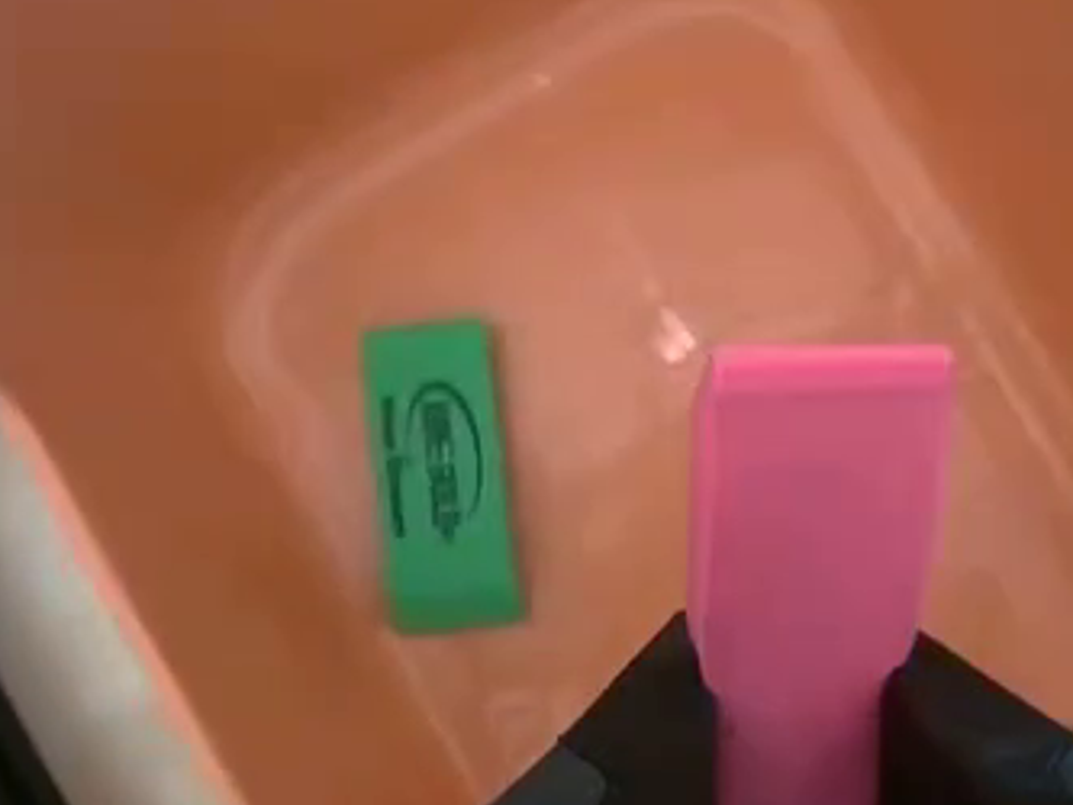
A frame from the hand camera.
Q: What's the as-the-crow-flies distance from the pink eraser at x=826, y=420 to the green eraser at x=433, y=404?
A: ~10.0cm
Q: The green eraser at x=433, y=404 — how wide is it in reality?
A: About 2.0cm.
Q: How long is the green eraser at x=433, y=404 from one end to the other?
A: It measures roughly 4.8cm.
